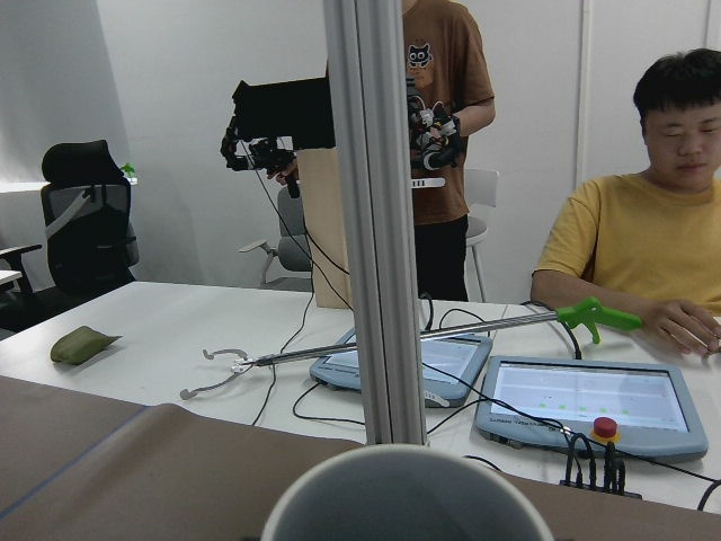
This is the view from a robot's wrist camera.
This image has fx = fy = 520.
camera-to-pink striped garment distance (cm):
No pink striped garment in view.
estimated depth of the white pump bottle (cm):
White pump bottle not visible.
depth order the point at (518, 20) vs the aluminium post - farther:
point at (518, 20)
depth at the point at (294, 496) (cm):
16
